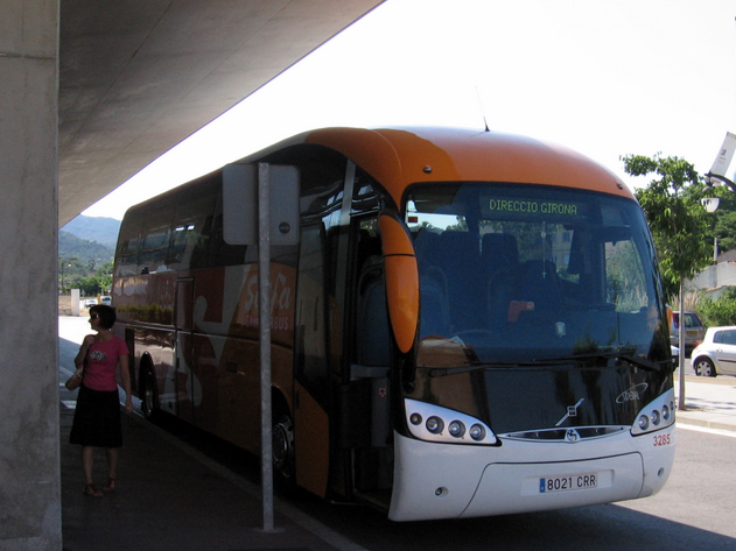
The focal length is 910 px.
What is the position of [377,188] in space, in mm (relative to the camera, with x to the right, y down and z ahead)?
(72, -679, 7068)

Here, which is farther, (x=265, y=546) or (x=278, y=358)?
(x=278, y=358)

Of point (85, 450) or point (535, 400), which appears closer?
point (535, 400)

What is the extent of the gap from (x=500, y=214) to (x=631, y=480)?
2299mm

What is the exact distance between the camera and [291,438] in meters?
8.45

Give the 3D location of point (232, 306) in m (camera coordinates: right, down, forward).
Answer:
(-1.52, 0.35, 10.15)

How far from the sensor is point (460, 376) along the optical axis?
6564mm

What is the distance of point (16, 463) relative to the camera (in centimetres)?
599

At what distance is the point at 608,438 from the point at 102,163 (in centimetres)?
2547

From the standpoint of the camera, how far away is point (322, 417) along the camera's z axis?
25.0 ft

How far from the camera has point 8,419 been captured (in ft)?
19.6

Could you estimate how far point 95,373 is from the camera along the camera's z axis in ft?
27.2

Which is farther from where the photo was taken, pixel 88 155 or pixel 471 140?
pixel 88 155

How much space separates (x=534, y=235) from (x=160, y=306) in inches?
302

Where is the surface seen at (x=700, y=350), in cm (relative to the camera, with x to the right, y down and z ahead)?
(961, 216, 2633)

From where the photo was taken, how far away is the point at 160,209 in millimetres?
13874

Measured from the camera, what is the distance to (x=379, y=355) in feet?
22.8

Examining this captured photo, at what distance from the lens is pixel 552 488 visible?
264 inches

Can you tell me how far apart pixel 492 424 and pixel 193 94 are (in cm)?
1380

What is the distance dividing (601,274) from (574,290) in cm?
33

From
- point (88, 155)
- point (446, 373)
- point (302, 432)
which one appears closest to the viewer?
point (446, 373)

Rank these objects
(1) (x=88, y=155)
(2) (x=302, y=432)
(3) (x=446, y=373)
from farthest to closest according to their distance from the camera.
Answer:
(1) (x=88, y=155), (2) (x=302, y=432), (3) (x=446, y=373)

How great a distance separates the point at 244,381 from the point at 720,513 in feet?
16.0
